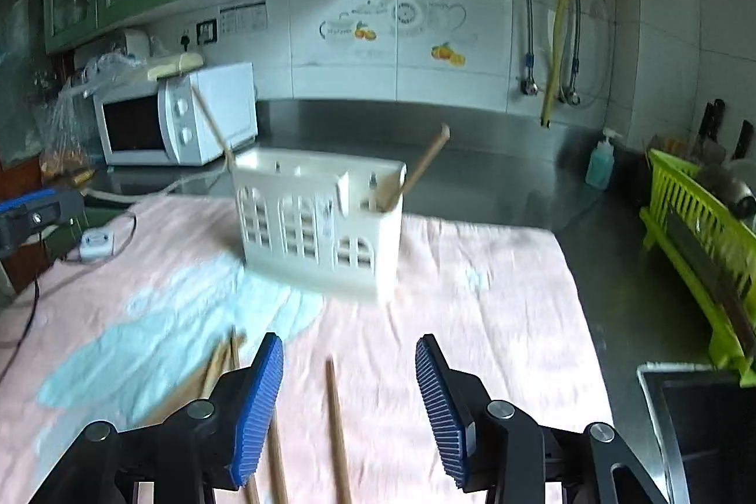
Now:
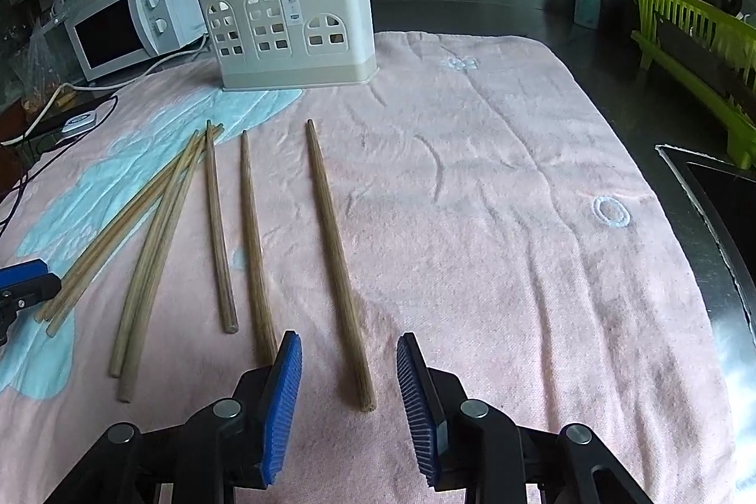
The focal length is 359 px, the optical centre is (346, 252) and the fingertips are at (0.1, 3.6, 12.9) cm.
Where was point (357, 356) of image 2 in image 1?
out of view
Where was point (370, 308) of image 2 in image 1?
out of view
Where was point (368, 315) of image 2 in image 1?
out of view
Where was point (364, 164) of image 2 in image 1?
[377, 427]
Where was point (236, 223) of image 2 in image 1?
[265, 467]
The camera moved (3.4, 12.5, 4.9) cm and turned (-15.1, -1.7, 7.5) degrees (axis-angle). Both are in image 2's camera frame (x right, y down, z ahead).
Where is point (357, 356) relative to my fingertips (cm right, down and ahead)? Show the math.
Same point in image 1: out of view, so can't triangulate
Depth ≈ 15.0 cm
Right of the camera = (x - centre x) * depth / focal length = (357 - 346) * 15.0 / 359 = 0.5 cm
Down from the camera = (y - centre y) * depth / focal length = (356 - 252) * 15.0 / 359 = 4.3 cm
From the fingertips = (right, down, depth) - fingertips = (0.5, 4.3, 15.0) - (0.1, 3.6, 12.9) = (0.4, 0.7, 2.1) cm
Would the fingertips close on that exact spot? no
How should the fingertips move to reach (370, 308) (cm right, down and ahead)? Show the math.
Same point in image 1: out of view, so can't triangulate
Depth ≈ 16.7 cm
Right of the camera = (x - centre x) * depth / focal length = (370 - 346) * 16.7 / 359 = 1.1 cm
Down from the camera = (y - centre y) * depth / focal length = (308 - 252) * 16.7 / 359 = 2.6 cm
From the fingertips = (right, down, depth) - fingertips = (1.1, 2.6, 16.7) - (0.1, 3.6, 12.9) = (1.0, -1.0, 3.8) cm
Would the fingertips close on that exact spot? no
